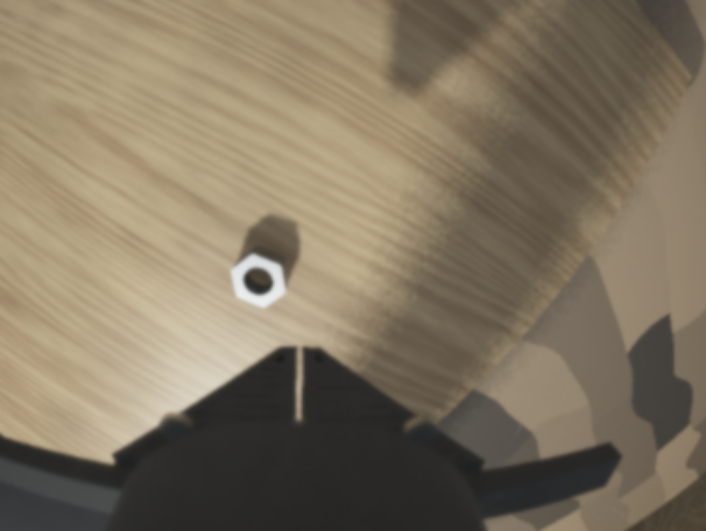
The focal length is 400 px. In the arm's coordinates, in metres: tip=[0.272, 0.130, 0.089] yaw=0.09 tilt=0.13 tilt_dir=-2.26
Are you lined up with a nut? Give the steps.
Nut: pixel (253, 287)
Where the gripper would land: (314, 277)
Gap right in the picture ≈ -0.024 m
Gap up in the picture ≈ -0.004 m
Picture right, in the arm's axes = (cos(yaw), sin(yaw)) = (cos(0.09), sin(0.09)) = (0.996, 0.090)
Picture up, in the arm's axes = (-sin(yaw), cos(yaw)) = (-0.090, 0.996)
Move = gap right * picture right + gap up * picture up = -0.024 * (0.996, 0.090) + (-0.004) * (-0.090, 0.996) = (-0.024, -0.006) m
Goal = tip + move = (0.272, 0.130) + (-0.024, -0.006) = (0.248, 0.124) m
Length of the move = sqrt((-0.024)^2 + (-0.006)^2) = 0.025 m
Lined up (within 0.02 m)? 0.025 >= 0.02, so no
